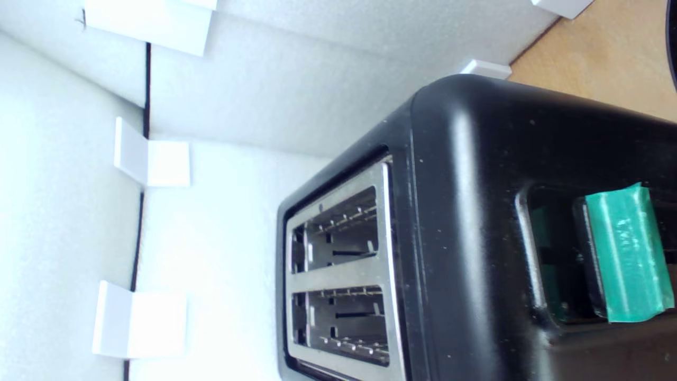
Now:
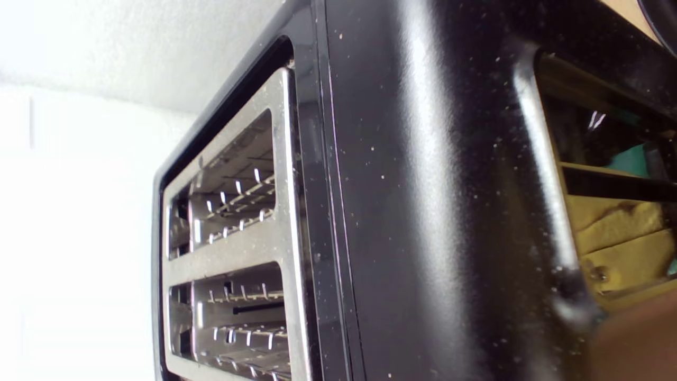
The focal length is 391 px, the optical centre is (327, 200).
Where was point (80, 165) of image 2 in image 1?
[223, 196]
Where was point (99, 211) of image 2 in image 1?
[235, 231]
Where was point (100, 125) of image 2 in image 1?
[235, 165]
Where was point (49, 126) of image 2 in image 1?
[202, 167]
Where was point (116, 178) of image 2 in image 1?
[246, 205]
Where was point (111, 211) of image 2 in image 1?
[244, 231]
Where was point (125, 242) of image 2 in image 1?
[253, 254]
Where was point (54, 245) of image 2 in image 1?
[206, 255]
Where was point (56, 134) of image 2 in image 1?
[207, 173]
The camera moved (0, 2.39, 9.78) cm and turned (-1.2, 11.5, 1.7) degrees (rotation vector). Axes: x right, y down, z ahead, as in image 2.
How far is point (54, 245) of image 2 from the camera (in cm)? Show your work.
In image 1: (206, 255)
Lens distortion: small
Corrected for the turn = (206, 255) rotated by (1.2, -11.5, -1.7) degrees = (115, 256)
Parallax in x = 115 - 54 = 61 px
Pixels from centre = 115 - 327 = -212 px
Depth = (focal length × move right - pixels from centre × move ahead) / parallax = (391 × 0 - (-212) × 9.78) / 61 = (0 - (-2073.36)) / 61 = 2073.36 / 61 = 34.0 cm
